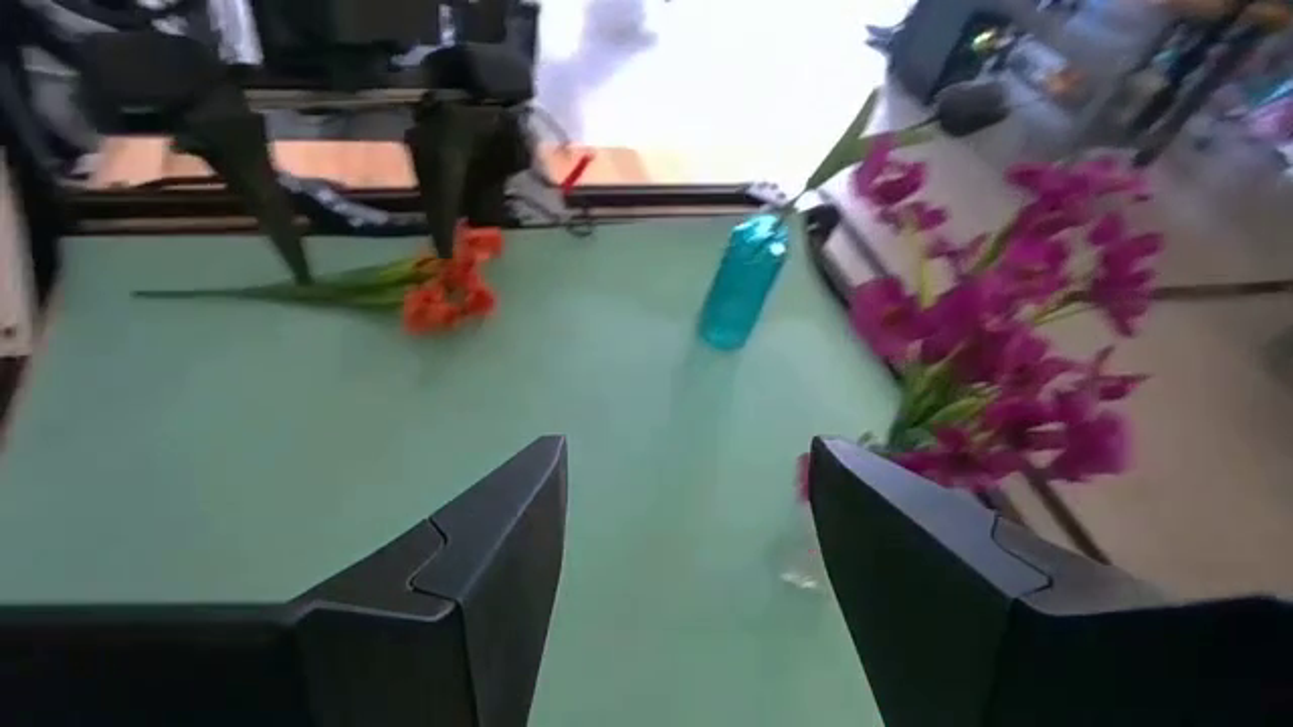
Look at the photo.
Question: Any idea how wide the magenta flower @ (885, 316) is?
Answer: Roughly 3.3 cm.

